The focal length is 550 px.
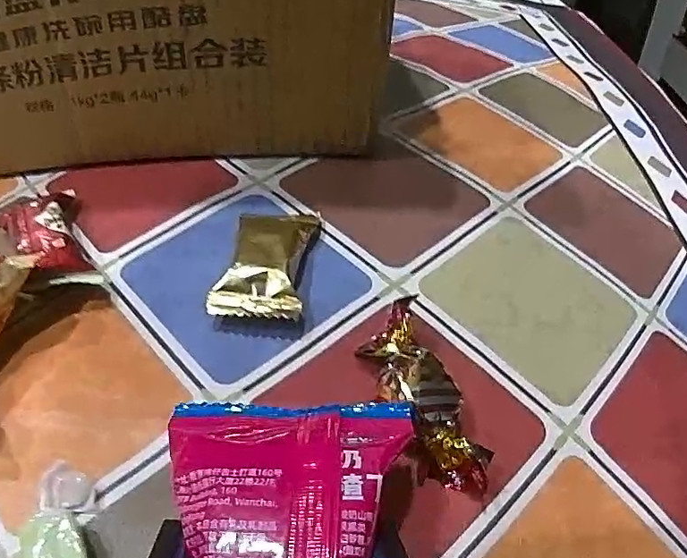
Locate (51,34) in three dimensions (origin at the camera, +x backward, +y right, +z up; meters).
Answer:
(-0.178, -0.107, 0.101)

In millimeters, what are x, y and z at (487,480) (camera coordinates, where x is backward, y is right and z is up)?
(-142, 41, -54)

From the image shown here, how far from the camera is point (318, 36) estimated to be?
195 millimetres

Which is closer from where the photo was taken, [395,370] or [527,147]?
[395,370]

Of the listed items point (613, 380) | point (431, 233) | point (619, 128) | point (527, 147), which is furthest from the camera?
point (619, 128)

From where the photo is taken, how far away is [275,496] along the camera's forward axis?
0.095 metres

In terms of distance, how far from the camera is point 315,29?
0.193 metres

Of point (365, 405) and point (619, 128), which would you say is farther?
point (619, 128)

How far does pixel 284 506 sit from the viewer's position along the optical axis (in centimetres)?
9.4

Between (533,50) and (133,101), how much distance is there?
0.308m

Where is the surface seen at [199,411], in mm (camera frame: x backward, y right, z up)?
(-112, -30, -28)

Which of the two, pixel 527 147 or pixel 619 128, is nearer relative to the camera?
pixel 527 147

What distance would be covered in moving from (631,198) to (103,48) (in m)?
0.248

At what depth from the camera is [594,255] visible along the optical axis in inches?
8.50

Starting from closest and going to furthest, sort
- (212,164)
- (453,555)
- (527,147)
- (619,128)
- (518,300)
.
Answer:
(453,555) < (518,300) < (212,164) < (527,147) < (619,128)

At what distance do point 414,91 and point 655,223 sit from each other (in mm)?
146

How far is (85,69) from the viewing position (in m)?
0.193

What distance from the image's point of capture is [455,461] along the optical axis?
135mm

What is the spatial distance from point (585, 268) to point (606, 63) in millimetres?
275

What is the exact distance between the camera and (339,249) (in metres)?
0.201

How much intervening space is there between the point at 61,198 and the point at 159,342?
82 mm

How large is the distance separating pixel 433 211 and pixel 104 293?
5.13 inches

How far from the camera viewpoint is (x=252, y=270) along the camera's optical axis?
0.578ft
